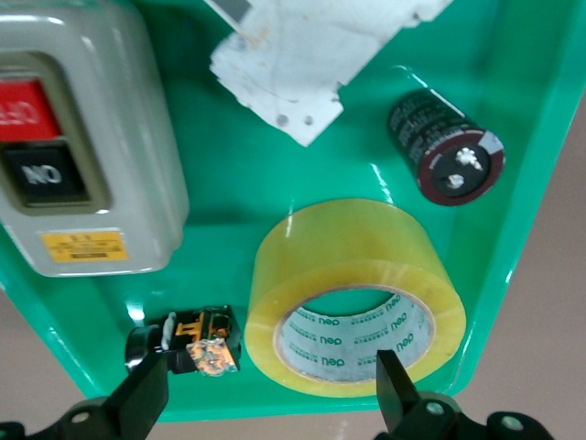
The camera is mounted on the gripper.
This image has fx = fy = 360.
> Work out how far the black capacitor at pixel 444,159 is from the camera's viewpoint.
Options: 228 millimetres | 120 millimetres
120 millimetres
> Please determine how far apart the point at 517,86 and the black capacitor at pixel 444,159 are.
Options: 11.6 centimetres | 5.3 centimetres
5.3 centimetres
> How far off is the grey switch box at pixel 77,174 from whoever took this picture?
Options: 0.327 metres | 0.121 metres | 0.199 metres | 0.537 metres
0.121 metres
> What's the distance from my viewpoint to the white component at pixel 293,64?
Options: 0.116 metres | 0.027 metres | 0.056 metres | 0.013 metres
0.116 metres
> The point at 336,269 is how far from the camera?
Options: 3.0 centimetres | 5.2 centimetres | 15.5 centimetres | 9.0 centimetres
15.5 centimetres
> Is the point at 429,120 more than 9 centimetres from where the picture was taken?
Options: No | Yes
Yes
